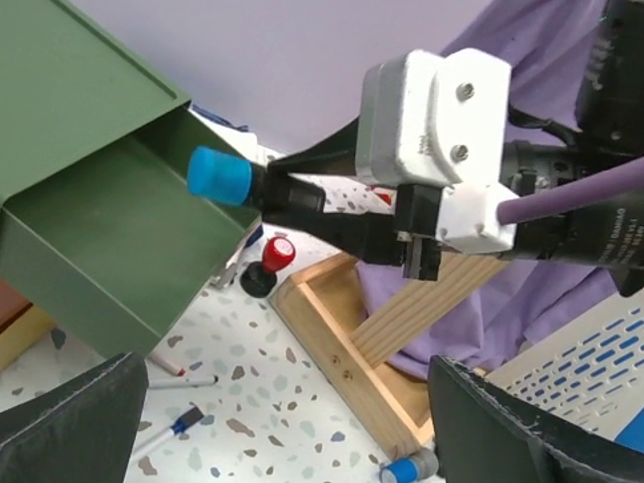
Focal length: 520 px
Operator: Distance the end effector must still advance to come level with the green box near (35, 144) (centimetres)?
Robot: 17.5
Operator: Which way is the green box near (35, 144) from the fingertips, left or right, and how far (centimetres)?
Robot: 15.0 to the left
